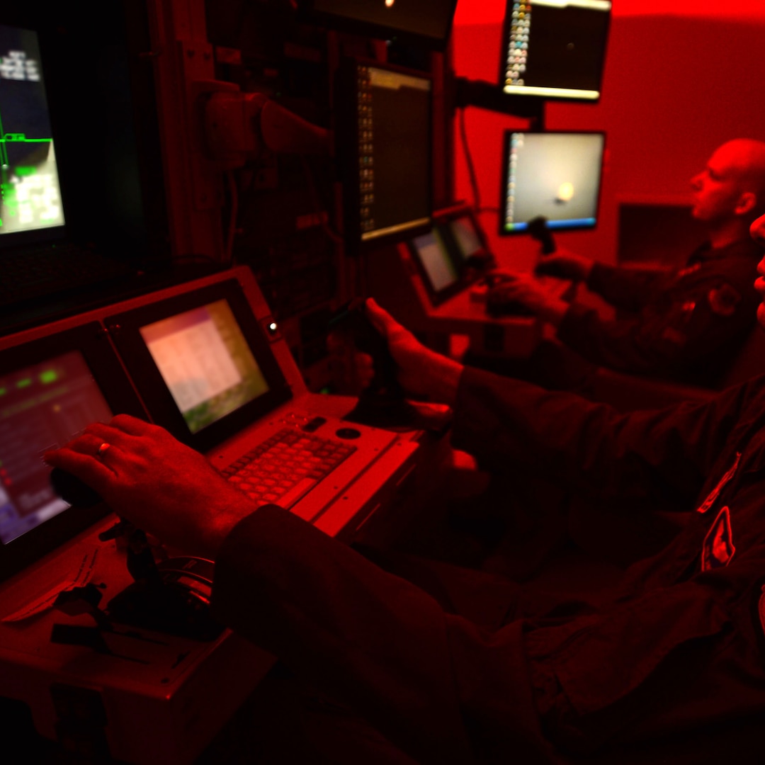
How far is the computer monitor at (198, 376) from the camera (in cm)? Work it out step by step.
Edges: (158, 301), (228, 438)
Physical span ≈ 25.6 cm
Span in the image = √((228 − 158)² + (438 − 301)²) = 154 px
Focal length ≈ 700 px
Depth = focal length × physical span ÷ span in the image = 700 × 25.6 ÷ 154 = 116.4 cm
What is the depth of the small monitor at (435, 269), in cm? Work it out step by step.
Edges: (421, 234), (448, 296)
Physical span ≈ 22.7 cm
Span in the image = √((448 − 421)² + (296 − 234)²) = 68 px
Depth = focal length × physical span ÷ span in the image = 700 × 22.7 ÷ 68 = 233.7 cm
